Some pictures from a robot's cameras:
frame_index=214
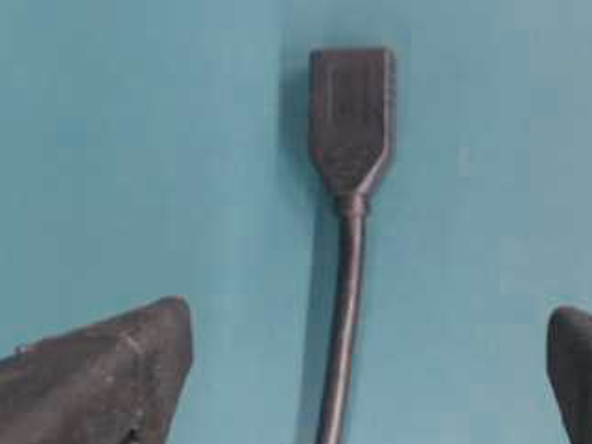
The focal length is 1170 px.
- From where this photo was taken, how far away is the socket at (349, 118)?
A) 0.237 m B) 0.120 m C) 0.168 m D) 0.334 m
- A
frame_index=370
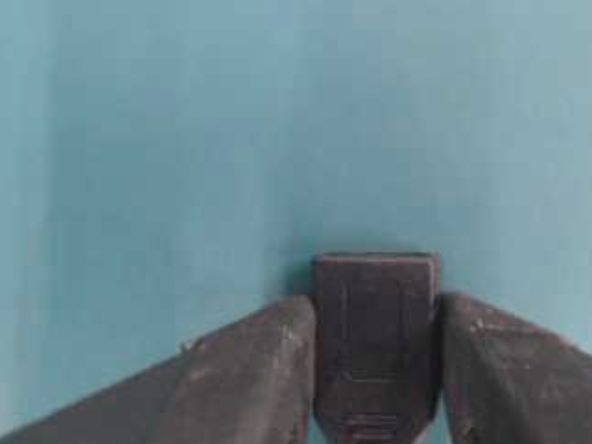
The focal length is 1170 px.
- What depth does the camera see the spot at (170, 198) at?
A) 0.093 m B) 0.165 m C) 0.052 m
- B
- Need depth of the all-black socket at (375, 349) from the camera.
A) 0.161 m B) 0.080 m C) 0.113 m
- A
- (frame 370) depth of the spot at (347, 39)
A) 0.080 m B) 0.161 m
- B
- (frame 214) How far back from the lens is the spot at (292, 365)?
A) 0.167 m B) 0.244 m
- B
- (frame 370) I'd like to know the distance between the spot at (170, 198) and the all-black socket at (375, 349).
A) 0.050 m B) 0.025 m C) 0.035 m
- C
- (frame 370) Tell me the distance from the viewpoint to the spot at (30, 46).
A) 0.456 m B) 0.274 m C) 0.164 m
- C
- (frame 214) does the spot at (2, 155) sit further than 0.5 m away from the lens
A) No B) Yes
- A
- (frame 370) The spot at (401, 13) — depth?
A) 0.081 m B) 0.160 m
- B
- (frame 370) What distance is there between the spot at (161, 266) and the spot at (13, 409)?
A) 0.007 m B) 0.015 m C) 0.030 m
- C
